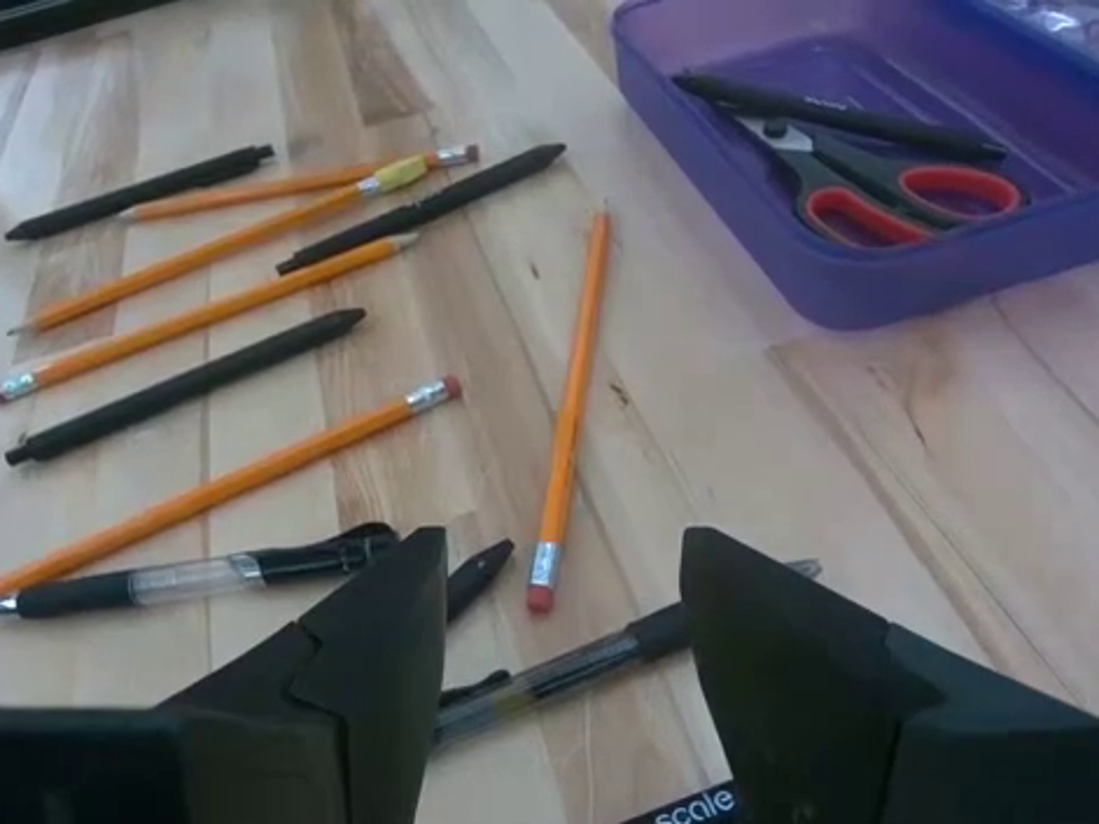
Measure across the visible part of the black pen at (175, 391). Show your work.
True size ≈ 14.2 cm
Endpoints: (9, 460), (365, 313)
Size in pixels = sqrt((365 - 9)^2 + (460 - 313)^2) = 385 px
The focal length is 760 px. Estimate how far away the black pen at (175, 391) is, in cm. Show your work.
Depth = focal length * true size / size in pixels = 760 * 14.2 / 385 = 28.0 cm
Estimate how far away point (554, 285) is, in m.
0.30
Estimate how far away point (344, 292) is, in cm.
31.9
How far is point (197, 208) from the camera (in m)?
0.38
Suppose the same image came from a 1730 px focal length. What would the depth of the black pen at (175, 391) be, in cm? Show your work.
Depth = focal length * true size / size in pixels = 1730 * 14.2 / 385 = 63.8 cm
